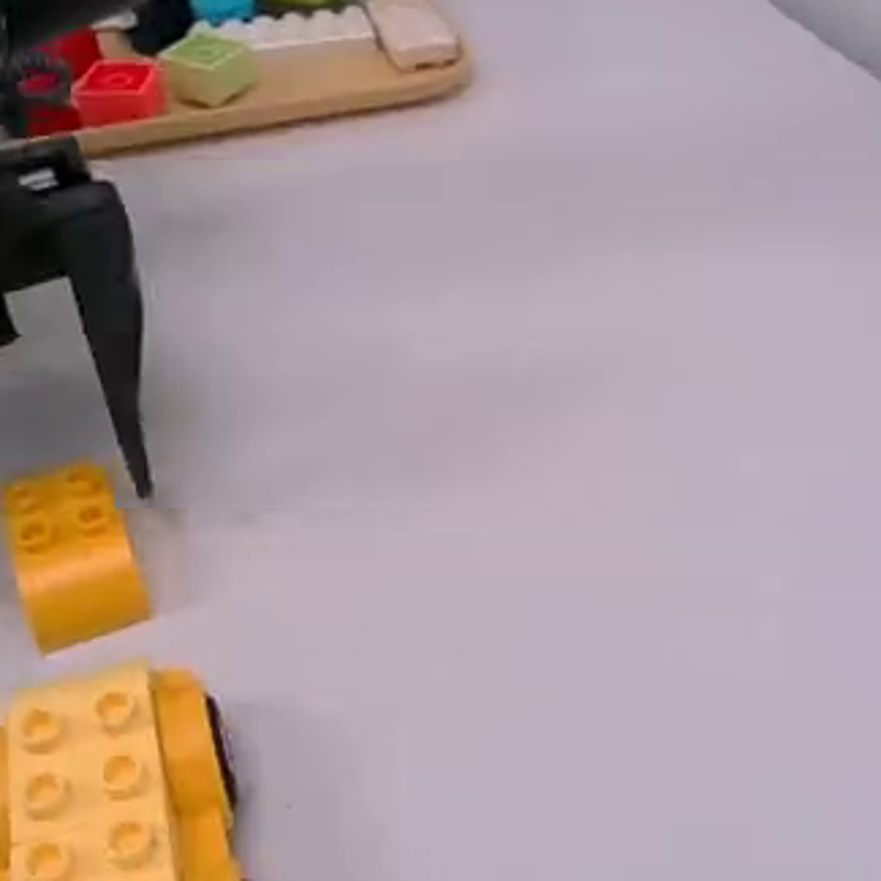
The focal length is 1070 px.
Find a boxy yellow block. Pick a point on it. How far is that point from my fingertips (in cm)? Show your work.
Where the fingertips would meet: pixel (408, 825), depth ≈ 9.5 cm
Boxy yellow block: pixel (80, 583), depth ≈ 29.2 cm
Forward = object depth - fingertip depth = 29.2 - 9.5 = 19.7 cm
Right of the fingertips ≈ -8.8 cm
Down from the fingertips ≈ 0.6 cm
Straight-line distance = √(forward² + right² + down²) = √(19.7² + (-8.8)² + 0.6²) = 21.6 cm
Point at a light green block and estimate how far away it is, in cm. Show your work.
Location: (208, 69)
Edges: (164, 69), (254, 69)
Span in pixels = 254 - 164 = 90 px
Real span ≈ 4.3 cm
Depth = focal length × real span / span in pixels = 1070 × 4.3 / 90 = 51.1 cm
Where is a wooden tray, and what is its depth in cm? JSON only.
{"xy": [352, 82], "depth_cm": 53.4}
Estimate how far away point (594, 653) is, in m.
0.292
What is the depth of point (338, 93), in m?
0.507
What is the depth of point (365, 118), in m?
0.516
